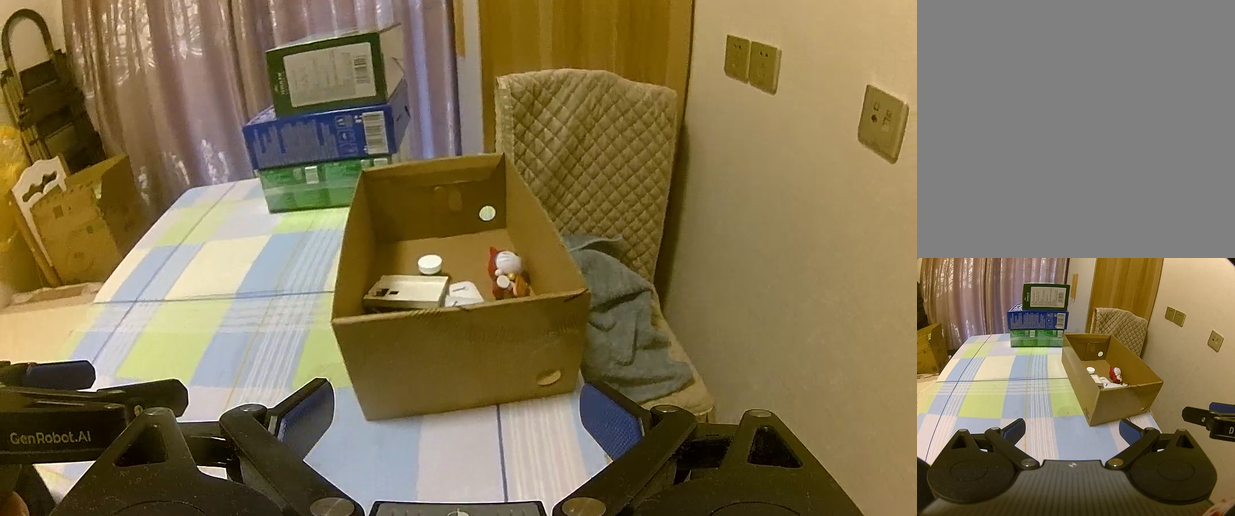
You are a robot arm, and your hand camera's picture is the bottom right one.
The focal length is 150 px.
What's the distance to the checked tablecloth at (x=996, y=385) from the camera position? I'd say 18.3 inches.
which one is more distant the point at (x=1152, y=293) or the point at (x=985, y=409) Farther: the point at (x=1152, y=293)
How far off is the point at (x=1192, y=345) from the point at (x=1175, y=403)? Estimated: 15.4 inches.
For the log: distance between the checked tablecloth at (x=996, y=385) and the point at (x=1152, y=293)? Close to 43.5 inches.
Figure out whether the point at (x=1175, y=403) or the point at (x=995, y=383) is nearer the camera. The point at (x=995, y=383) is nearer the lens.
